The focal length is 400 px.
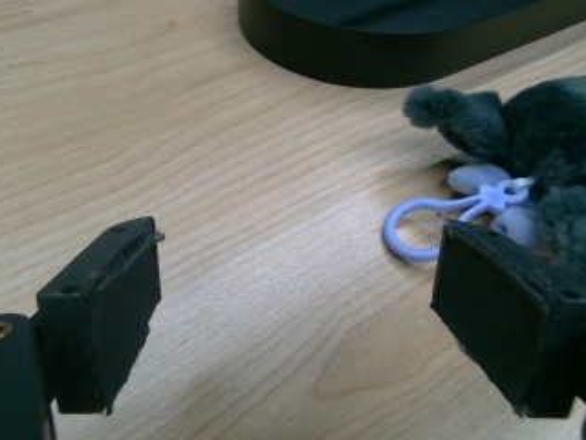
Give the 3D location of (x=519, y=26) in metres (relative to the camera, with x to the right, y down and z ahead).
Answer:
(0.125, -0.108, 0.231)

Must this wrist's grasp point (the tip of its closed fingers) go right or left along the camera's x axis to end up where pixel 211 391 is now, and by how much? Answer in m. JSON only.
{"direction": "left", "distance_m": 0.025}

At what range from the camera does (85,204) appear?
154mm

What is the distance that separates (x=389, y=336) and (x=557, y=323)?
0.239 feet

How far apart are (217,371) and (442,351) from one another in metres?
0.07

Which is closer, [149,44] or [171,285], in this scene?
[171,285]

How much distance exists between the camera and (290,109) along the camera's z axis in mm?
199

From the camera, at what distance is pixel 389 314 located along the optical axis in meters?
0.14

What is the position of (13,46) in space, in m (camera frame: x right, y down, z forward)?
(-0.162, -0.100, 0.214)

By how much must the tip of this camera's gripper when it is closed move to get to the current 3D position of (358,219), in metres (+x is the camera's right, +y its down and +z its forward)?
(0.025, -0.007, 0.049)

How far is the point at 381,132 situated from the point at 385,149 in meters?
0.01

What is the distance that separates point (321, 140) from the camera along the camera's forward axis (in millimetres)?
188

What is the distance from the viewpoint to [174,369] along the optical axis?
0.12 meters

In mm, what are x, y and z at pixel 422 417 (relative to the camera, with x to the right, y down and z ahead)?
(38, 58, 120)

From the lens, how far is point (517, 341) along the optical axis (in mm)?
72

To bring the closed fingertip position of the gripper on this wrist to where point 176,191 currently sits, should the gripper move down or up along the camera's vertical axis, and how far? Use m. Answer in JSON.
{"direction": "up", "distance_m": 0.018}

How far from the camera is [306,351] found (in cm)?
12.8

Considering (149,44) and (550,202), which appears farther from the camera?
(149,44)

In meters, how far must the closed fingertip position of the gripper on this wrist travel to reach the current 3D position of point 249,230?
0.04

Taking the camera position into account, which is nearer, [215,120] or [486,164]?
[486,164]

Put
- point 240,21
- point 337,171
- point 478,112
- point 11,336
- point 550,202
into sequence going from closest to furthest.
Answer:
point 11,336 → point 550,202 → point 478,112 → point 337,171 → point 240,21

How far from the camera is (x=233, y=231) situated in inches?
6.02

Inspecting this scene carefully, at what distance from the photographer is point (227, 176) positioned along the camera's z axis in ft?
0.56

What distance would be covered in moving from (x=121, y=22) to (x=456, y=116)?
0.20m

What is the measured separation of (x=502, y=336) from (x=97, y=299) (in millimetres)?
72

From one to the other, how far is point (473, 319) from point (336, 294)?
6.1cm

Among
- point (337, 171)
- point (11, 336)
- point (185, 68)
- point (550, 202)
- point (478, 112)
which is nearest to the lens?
point (11, 336)
